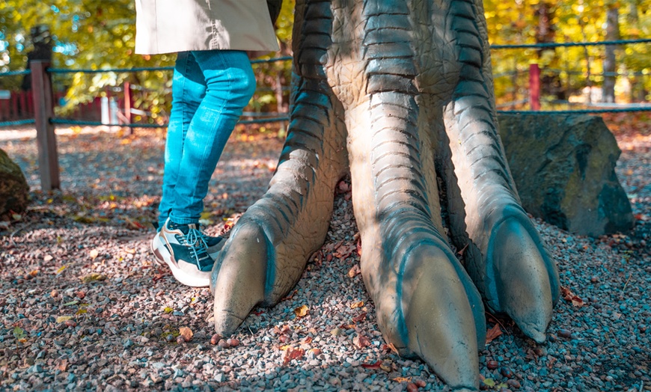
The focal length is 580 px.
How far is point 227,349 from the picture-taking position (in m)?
2.10

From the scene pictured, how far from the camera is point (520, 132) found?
13.1 feet

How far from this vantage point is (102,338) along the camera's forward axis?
7.27 feet

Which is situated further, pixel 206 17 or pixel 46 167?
pixel 46 167

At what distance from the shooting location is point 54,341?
2.17 m

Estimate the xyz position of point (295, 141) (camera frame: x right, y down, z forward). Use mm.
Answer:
(-138, -251, 2625)

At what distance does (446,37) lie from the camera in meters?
2.49

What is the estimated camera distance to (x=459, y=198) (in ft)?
8.17

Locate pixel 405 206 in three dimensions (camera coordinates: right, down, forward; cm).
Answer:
(31, 4, 223)

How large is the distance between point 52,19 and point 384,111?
862cm

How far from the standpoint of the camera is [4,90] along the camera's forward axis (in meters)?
15.2

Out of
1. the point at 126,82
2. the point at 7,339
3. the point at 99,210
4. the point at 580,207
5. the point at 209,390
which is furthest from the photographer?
the point at 126,82

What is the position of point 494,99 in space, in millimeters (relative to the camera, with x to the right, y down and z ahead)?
(805, -462, 2746)

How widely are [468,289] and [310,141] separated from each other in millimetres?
1024

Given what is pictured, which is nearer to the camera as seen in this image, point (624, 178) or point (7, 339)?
point (7, 339)

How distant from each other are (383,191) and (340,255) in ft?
1.43

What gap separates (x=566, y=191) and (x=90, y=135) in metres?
10.2

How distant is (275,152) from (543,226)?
5.63 metres

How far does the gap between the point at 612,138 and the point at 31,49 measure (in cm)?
1754

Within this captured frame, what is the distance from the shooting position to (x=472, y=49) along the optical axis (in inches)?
99.7

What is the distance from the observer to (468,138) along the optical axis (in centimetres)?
248

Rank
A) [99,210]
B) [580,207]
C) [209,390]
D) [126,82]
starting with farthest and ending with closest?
1. [126,82]
2. [99,210]
3. [580,207]
4. [209,390]

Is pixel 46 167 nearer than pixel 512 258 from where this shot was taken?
No
